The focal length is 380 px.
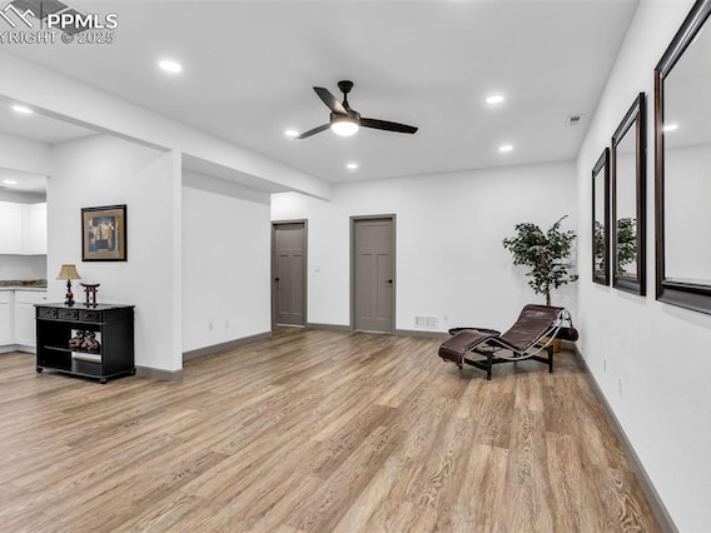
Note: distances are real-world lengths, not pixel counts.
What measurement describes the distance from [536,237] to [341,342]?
337cm

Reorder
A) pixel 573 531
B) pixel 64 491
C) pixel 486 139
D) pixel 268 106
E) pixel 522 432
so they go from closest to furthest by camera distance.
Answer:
1. pixel 573 531
2. pixel 64 491
3. pixel 522 432
4. pixel 268 106
5. pixel 486 139

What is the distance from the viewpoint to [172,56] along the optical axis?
2.92m

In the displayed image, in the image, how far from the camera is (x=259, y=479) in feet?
7.44

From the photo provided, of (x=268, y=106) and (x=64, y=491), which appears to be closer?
(x=64, y=491)

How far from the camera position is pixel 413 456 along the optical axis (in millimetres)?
2535

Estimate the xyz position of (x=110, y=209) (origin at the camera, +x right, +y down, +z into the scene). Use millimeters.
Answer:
(-2888, -673, 4591)

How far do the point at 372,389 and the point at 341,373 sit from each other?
2.20 feet

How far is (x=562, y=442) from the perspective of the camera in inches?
106

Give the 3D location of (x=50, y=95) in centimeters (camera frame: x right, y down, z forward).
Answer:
(-245, -138, 314)

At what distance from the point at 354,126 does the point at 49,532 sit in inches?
125

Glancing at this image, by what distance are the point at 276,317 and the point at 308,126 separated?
4.66m

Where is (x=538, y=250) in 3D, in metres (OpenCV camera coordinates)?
(2.59, -0.22, 5.40)

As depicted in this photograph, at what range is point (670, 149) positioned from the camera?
5.55 ft

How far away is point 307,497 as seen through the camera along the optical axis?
2095mm

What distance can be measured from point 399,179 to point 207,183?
3.24 meters

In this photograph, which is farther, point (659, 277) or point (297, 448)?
point (297, 448)

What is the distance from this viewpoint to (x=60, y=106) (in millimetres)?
3197

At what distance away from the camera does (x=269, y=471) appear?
2.36 m

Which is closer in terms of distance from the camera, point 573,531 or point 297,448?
point 573,531

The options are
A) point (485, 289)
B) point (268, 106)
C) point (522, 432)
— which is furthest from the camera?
point (485, 289)

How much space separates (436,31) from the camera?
8.49 feet

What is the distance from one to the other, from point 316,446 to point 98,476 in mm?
1315
